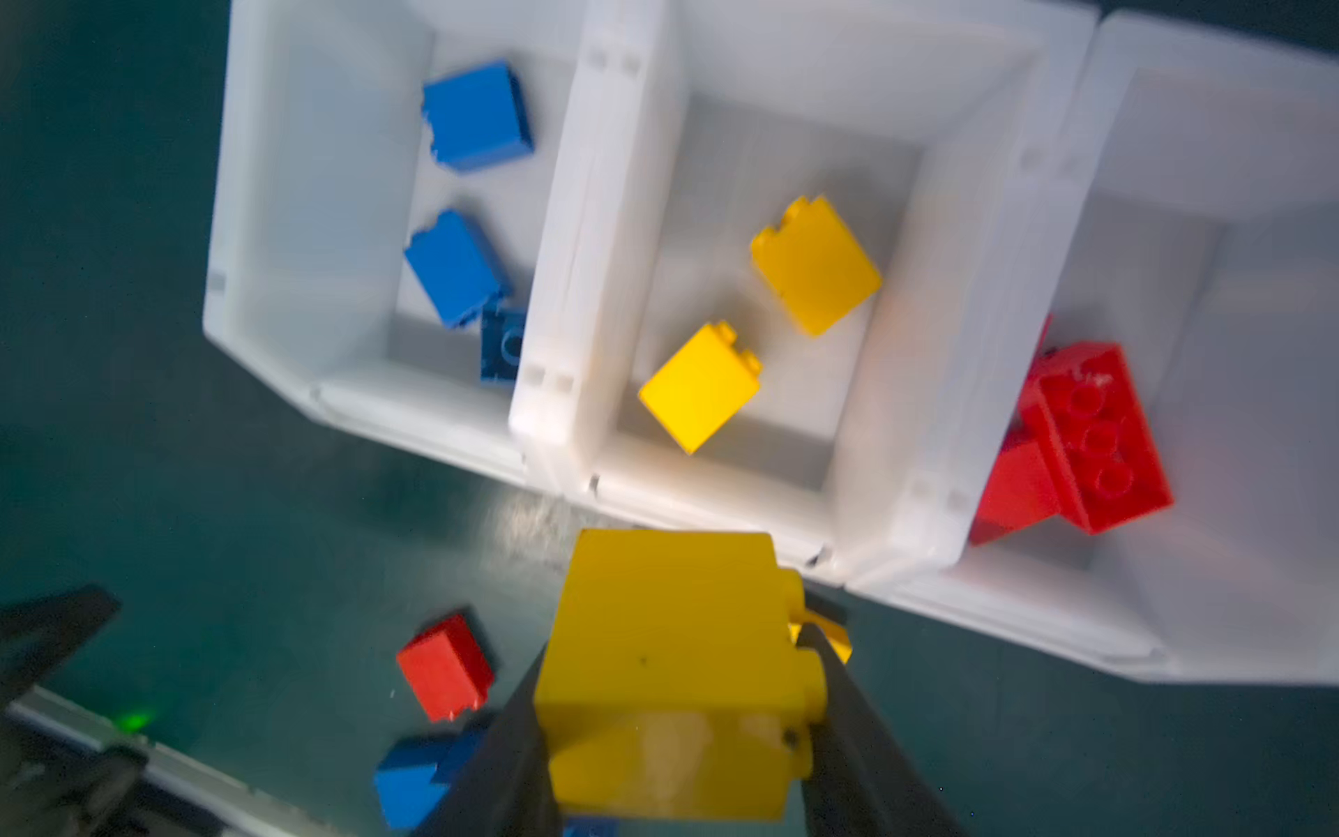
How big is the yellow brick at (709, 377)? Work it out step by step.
Actual span ~ 4.0 cm
Edges: (662, 424), (737, 351)
Span in pixels = sqrt((737 - 662)**2 + (424 - 351)**2) = 105 px
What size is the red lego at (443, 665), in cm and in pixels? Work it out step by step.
Actual span ~ 4.3 cm
Edges: (426, 631), (466, 708)
Span in pixels = sqrt((466 - 426)**2 + (708 - 631)**2) = 87 px
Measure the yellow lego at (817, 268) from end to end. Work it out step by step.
Actual span ~ 4.0 cm
Edges: (782, 220), (848, 312)
Span in pixels = sqrt((848 - 782)**2 + (312 - 220)**2) = 113 px
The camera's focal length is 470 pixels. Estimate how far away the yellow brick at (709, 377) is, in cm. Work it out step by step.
Distance = focal length * actual span / span in pixels = 470 * 4.0 / 105 = 17.9 cm
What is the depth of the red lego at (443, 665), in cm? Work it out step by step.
Distance = focal length * actual span / span in pixels = 470 * 4.3 / 87 = 23.2 cm
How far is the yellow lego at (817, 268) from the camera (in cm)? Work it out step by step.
Distance = focal length * actual span / span in pixels = 470 * 4.0 / 113 = 16.6 cm
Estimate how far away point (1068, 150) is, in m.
0.125
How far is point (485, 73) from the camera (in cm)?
19.7
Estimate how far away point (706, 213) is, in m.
0.208
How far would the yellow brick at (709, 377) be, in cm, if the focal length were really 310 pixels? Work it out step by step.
Distance = focal length * actual span / span in pixels = 310 * 4.0 / 105 = 11.8 cm
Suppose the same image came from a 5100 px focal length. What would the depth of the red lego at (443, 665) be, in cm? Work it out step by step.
Distance = focal length * actual span / span in pixels = 5100 * 4.3 / 87 = 252.1 cm
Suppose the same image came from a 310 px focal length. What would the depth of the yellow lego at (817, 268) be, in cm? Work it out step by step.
Distance = focal length * actual span / span in pixels = 310 * 4.0 / 113 = 11.0 cm
